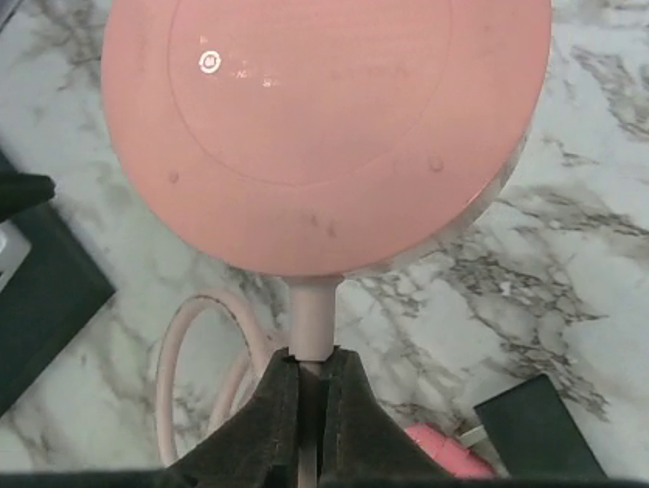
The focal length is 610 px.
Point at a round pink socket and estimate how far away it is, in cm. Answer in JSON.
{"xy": [325, 72], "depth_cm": 12.4}
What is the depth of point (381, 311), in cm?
38.4
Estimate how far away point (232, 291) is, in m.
0.416
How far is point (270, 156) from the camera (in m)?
0.125
